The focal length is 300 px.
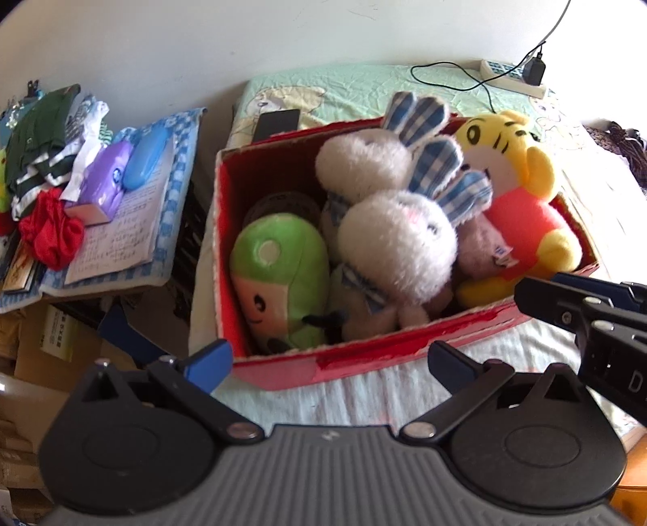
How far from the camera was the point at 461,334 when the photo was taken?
201mm

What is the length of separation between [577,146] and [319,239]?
0.611m

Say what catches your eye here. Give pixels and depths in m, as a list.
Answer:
- red cardboard box [364,356]: 0.170 m

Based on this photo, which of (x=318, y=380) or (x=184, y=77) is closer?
(x=318, y=380)

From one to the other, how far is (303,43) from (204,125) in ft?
1.083

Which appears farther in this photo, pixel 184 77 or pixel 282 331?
pixel 184 77

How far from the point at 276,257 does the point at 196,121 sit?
499 millimetres

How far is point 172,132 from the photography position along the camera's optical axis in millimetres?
508

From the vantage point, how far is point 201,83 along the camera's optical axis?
56.1 centimetres

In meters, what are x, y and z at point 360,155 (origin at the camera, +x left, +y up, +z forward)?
(-0.020, 0.083, 0.210)

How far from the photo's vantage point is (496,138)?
0.213 meters

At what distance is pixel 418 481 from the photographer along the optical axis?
44 millimetres

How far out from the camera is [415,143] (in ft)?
0.733

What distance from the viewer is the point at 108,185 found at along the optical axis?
391mm

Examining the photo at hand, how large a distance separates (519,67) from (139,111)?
976 millimetres

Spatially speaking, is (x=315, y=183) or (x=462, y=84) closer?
(x=315, y=183)

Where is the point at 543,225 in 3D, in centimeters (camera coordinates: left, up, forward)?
(-16.6, 3.4, 19.4)

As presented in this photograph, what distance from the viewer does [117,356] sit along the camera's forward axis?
1047mm
